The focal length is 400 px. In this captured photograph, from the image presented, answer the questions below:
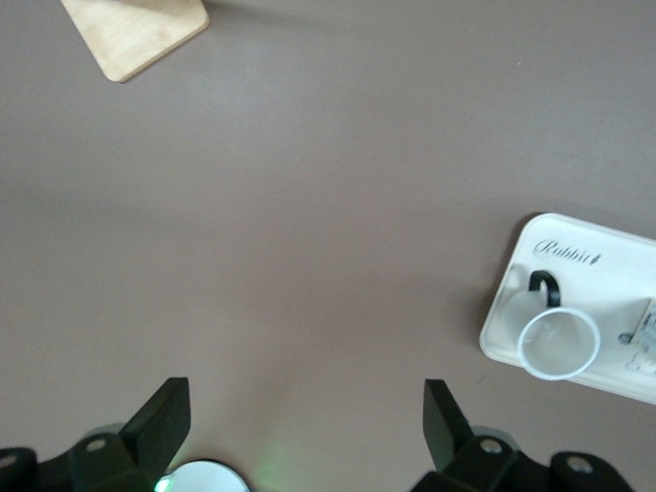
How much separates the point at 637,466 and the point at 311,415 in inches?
20.04

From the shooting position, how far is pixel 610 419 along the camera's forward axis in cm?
59.6

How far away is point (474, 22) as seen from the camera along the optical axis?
48.1 centimetres

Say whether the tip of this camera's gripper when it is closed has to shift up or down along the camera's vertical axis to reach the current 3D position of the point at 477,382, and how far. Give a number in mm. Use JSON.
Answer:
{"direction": "down", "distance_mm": 139}

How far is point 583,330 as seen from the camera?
1.649 feet

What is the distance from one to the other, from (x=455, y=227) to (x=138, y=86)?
0.471 m

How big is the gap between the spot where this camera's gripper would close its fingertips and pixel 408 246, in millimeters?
415

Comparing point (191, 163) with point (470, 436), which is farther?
point (191, 163)

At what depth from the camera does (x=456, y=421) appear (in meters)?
0.119

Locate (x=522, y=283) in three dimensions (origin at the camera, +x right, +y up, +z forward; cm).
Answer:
(26.7, -4.6, 55.3)

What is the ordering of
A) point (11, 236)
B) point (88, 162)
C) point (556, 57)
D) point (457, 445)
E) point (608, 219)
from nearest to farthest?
point (457, 445), point (556, 57), point (608, 219), point (88, 162), point (11, 236)

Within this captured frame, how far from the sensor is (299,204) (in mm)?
555

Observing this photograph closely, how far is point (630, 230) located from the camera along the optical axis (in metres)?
0.525

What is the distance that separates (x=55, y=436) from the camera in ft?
2.269

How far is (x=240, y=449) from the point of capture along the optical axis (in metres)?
0.665

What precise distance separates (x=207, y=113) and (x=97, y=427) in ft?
1.851

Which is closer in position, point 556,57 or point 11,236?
point 556,57

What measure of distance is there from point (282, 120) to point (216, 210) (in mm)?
157

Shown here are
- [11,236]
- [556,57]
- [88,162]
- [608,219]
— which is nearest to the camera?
[556,57]

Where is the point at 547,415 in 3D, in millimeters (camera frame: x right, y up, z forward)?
(332, -253, 603)

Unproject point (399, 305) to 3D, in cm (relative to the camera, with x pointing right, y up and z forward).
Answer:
(9.9, -8.1, 57.9)

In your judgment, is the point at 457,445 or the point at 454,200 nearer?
the point at 457,445

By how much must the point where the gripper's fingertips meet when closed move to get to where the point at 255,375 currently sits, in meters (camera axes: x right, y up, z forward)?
(-0.109, -0.136, 0.463)

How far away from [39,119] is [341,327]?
52.4cm

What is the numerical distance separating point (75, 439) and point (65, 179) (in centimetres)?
45.3

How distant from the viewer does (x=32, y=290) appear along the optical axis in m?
0.624

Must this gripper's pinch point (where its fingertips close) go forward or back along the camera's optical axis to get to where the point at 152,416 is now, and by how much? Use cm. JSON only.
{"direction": "back", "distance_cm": 4.2}
